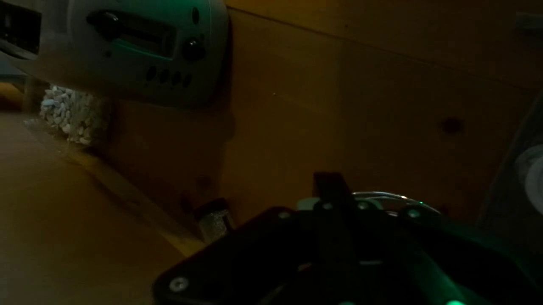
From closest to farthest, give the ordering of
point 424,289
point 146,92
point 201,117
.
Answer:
point 424,289 < point 146,92 < point 201,117

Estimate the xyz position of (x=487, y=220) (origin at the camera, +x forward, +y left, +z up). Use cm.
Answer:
(25.6, -17.6, -5.4)

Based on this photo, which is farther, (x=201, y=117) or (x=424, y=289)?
(x=201, y=117)

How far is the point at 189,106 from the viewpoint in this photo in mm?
410

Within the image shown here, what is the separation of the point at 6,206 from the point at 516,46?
1.802 feet

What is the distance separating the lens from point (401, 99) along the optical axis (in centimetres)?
28.8

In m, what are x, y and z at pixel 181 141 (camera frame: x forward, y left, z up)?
(0.457, 0.134, 0.020)

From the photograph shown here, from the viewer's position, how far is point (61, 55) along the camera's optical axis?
0.281 metres

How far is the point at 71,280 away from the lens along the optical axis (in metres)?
0.313

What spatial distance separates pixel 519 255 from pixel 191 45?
0.332 metres

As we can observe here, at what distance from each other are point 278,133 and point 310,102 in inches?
2.11

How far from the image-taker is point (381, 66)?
0.296m

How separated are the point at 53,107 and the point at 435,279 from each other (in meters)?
0.663

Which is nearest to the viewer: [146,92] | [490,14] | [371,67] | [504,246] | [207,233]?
[504,246]

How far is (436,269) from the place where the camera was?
8.4 centimetres

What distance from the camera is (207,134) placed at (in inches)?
16.85

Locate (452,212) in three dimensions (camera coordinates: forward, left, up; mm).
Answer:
(272, -156, -50)

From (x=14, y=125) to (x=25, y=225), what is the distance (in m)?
0.292

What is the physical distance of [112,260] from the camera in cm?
35.1

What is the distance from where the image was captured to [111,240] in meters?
0.376

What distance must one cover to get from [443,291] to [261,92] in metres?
0.323

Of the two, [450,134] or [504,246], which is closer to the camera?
[504,246]

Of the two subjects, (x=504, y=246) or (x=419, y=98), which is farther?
(x=419, y=98)
